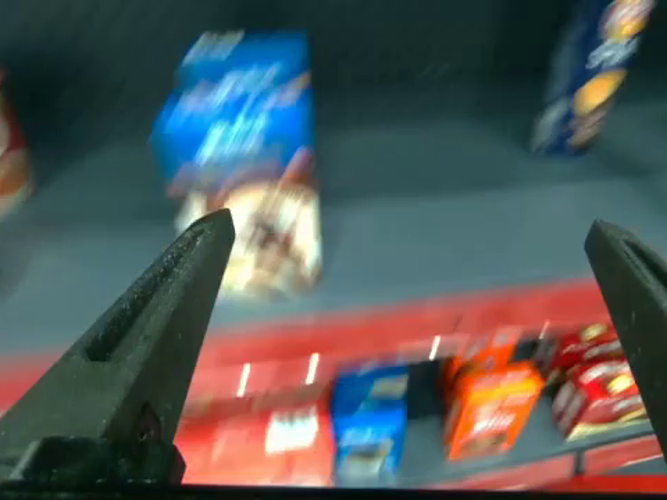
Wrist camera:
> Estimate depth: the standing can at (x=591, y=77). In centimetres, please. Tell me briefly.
Measured from the camera, the standing can at (x=591, y=77) is 44.1 centimetres away.
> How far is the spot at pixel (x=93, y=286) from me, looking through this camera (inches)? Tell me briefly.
The distance from the camera to the spot at pixel (x=93, y=286) is 14.2 inches.
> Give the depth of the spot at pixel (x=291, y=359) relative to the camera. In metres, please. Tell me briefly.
The camera sees the spot at pixel (x=291, y=359) at a depth of 0.336 metres.
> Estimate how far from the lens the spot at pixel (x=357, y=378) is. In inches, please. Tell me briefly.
The spot at pixel (x=357, y=378) sits 23.5 inches from the camera.
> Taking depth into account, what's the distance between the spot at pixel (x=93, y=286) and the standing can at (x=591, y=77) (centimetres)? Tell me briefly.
The distance from the spot at pixel (x=93, y=286) to the standing can at (x=591, y=77) is 49.6 centimetres.
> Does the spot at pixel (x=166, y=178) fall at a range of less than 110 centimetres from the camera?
yes
